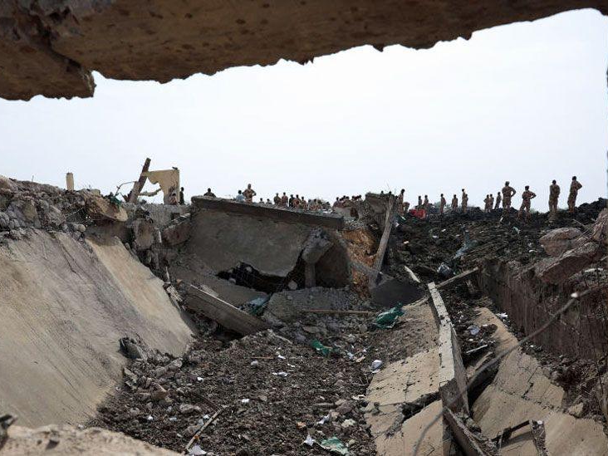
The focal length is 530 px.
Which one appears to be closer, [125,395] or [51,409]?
[51,409]

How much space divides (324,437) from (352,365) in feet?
8.98

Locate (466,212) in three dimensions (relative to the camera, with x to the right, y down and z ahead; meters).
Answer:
(8.17, -0.80, 27.74)

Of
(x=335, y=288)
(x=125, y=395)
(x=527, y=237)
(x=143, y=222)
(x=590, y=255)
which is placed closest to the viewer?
(x=590, y=255)

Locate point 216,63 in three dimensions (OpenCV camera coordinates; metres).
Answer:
(-0.42, -0.78, 2.51)

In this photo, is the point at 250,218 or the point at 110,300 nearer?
the point at 110,300

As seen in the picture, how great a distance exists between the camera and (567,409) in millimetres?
4529

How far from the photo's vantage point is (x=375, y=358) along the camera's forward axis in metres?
8.45

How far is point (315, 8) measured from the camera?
205 centimetres

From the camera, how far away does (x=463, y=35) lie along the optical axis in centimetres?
228

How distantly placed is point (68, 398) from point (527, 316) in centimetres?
564

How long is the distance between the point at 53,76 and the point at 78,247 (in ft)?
19.5

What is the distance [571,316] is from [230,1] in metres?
4.61

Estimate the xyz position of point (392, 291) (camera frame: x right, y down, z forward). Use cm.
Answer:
(195, 140, 1204)

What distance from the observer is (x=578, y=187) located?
62.8ft

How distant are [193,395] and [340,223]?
642 cm

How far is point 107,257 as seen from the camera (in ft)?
28.4

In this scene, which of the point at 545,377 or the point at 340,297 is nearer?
the point at 545,377

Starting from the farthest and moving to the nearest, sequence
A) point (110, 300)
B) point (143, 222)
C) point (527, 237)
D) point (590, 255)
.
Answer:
point (527, 237) → point (143, 222) → point (110, 300) → point (590, 255)

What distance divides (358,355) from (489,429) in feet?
11.1

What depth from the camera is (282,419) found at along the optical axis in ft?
19.3

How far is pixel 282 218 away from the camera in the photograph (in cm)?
1214

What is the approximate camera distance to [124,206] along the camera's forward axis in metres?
10.1
